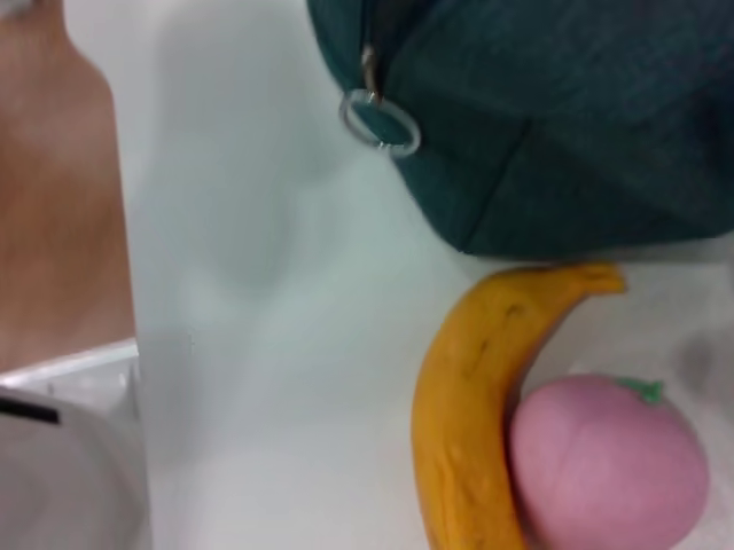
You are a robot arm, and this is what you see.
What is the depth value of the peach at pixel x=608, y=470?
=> The depth is 22.7 cm.
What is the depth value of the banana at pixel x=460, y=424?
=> The depth is 25.1 cm.
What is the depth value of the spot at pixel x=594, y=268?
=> The depth is 28.4 cm.
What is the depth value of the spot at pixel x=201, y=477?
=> The depth is 30.0 cm.
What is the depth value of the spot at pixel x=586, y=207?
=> The depth is 22.7 cm.
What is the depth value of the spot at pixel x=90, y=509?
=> The depth is 66.9 cm.
